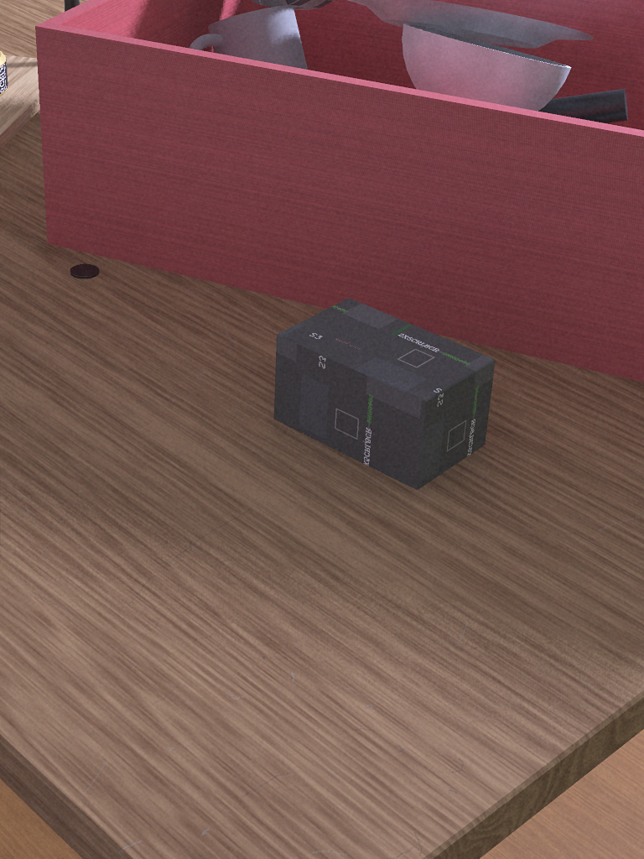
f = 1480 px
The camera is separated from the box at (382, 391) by 87 cm.
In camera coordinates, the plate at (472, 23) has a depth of 113 cm.
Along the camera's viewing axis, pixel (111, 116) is 107 cm out.
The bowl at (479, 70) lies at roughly 109 cm from the camera.
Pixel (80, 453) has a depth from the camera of 90 cm.
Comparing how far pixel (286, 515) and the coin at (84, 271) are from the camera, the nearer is pixel (286, 515).
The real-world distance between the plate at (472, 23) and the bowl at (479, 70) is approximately 6 cm.
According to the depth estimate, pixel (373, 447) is 89 cm from the camera.
